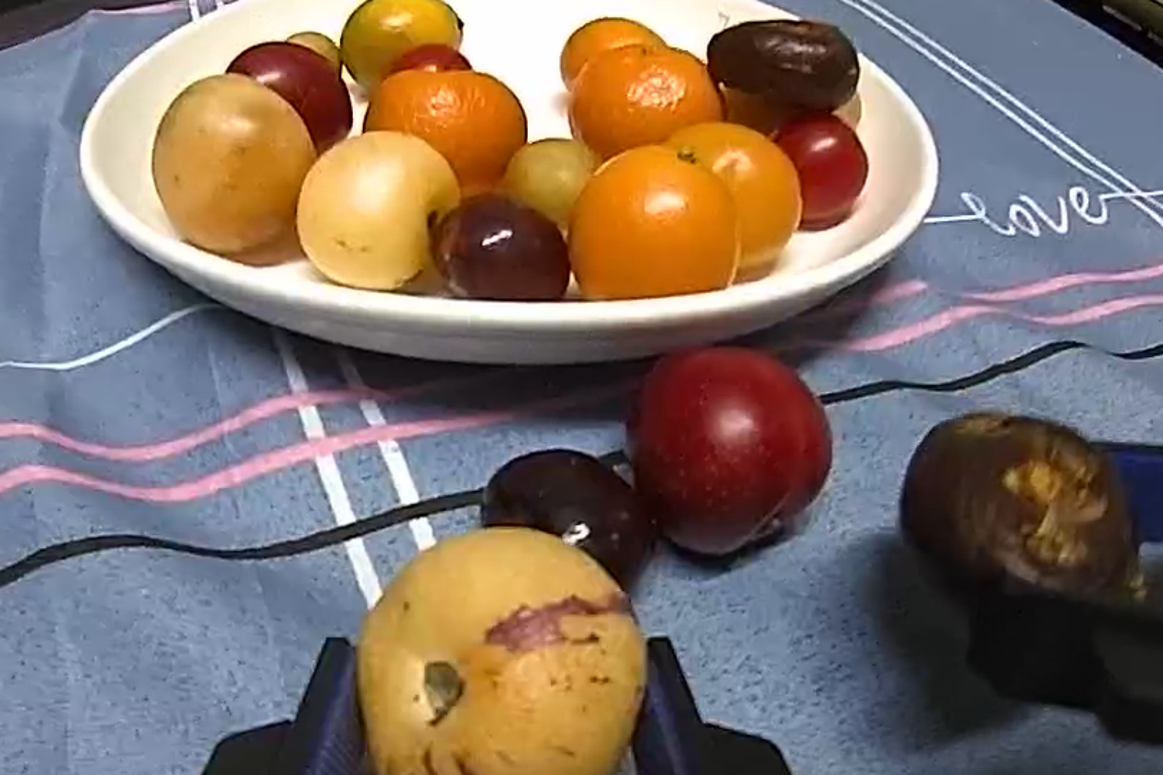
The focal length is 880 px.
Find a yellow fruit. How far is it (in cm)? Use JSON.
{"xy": [505, 647], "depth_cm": 10.3}
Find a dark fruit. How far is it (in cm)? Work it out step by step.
Pixel: (561, 491)
Opposite edges: (497, 471), (652, 542)
Apparent span = √((652 − 497)² + (542 − 471)²) = 170 px
True span ≈ 3.1 cm
Distance = focal length × true span ÷ apparent span = 880 × 3.1 ÷ 170 = 16.0 cm
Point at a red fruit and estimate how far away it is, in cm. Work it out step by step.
Pixel: (727, 439)
Opposite edges: (631, 468), (828, 428)
Apparent span = √((828 − 631)² + (468 − 428)²) = 201 px
True span ≈ 3.8 cm
Distance = focal length × true span ÷ apparent span = 880 × 3.8 ÷ 201 = 16.6 cm
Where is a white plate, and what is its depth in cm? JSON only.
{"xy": [521, 6], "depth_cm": 32.9}
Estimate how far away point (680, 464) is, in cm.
15.5
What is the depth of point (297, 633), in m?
0.155
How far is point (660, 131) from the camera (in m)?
0.226
